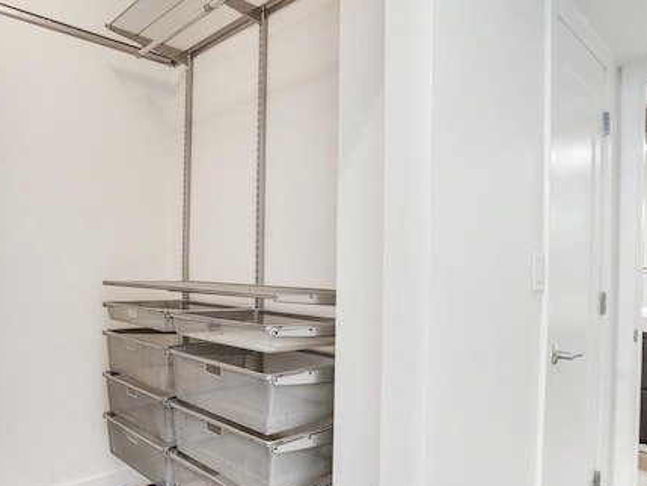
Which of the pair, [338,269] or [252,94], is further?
[252,94]

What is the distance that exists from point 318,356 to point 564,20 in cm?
143

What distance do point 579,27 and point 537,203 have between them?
0.76 m

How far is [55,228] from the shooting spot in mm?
2128

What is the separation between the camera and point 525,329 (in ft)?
4.79

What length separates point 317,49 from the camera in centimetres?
193

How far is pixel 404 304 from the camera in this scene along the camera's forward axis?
1087mm

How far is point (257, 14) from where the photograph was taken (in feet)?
7.00

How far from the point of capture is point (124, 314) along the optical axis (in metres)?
1.97

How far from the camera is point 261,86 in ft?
6.91

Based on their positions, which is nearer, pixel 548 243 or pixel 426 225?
pixel 426 225

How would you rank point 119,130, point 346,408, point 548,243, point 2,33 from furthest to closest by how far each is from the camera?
point 119,130 → point 2,33 → point 548,243 → point 346,408

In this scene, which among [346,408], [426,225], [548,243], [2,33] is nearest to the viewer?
[426,225]

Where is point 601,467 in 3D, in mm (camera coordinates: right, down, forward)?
(1172, 953, 2039)

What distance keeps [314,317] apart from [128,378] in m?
0.87

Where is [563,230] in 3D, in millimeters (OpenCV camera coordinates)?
(817, -39, 1695)

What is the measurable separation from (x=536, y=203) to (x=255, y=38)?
141 cm

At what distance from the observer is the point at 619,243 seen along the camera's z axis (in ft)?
7.29

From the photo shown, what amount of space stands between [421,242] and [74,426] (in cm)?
196

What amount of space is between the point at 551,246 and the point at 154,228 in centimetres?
187

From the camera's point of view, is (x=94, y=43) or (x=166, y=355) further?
(x=94, y=43)

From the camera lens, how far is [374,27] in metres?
1.28

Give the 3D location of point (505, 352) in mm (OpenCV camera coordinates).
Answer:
(511, 311, 1359)
